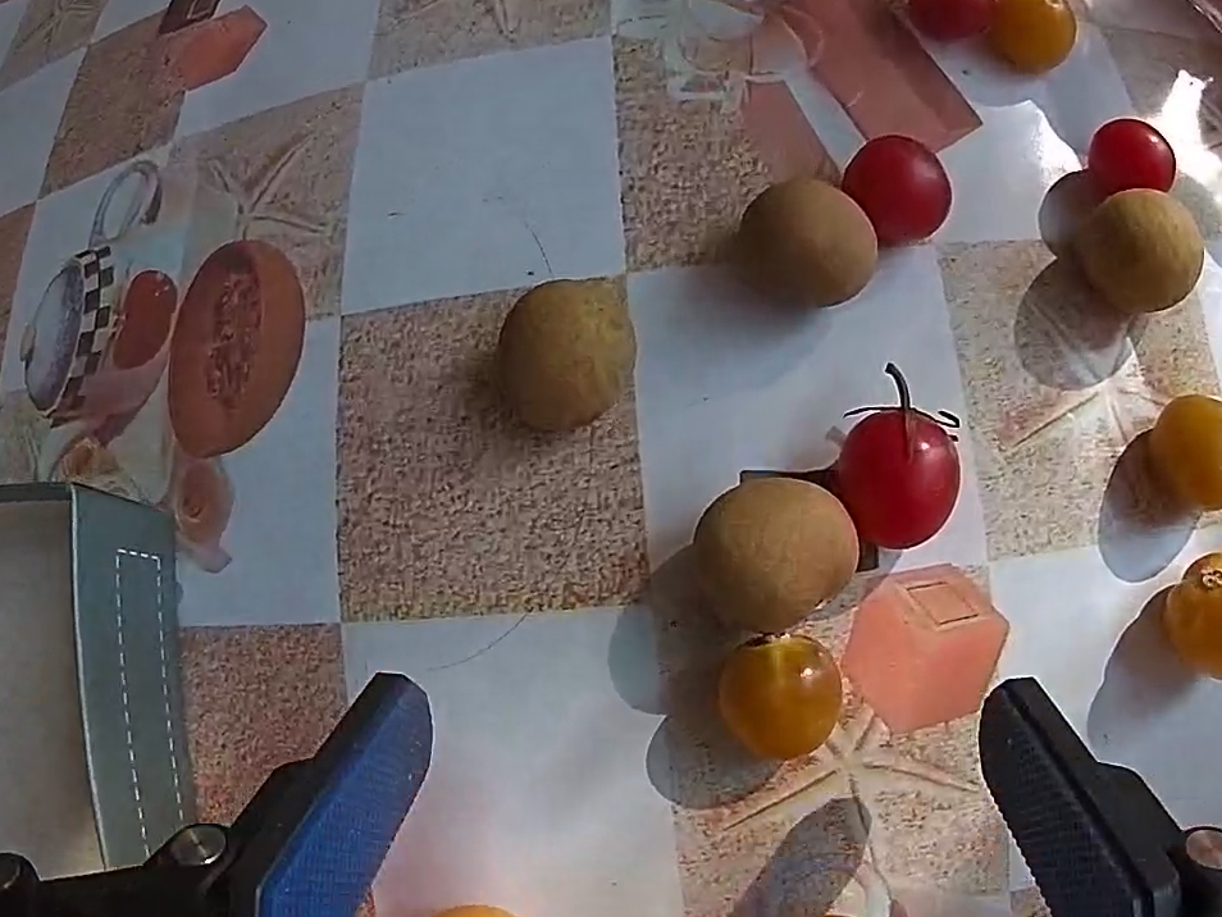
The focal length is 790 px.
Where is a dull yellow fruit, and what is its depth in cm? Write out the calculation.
Pixel: (774, 544)
Opposite edges: (706, 595), (840, 503)
Size in pixels = √((840 − 706)² + (595 − 503)²) = 163 px
Physical size ≈ 2.6 cm
Distance = focal length × physical size / size in pixels = 790 × 2.6 / 163 = 12.6 cm
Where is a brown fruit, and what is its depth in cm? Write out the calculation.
Pixel: (810, 243)
Opposite edges: (756, 198), (861, 288)
Size in pixels = √((861 − 756)² + (288 − 198)²) = 138 px
Physical size ≈ 2.5 cm
Distance = focal length × physical size / size in pixels = 790 × 2.5 / 138 = 14.3 cm
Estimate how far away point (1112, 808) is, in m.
0.075
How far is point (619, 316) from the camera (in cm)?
13.5
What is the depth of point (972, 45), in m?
0.164
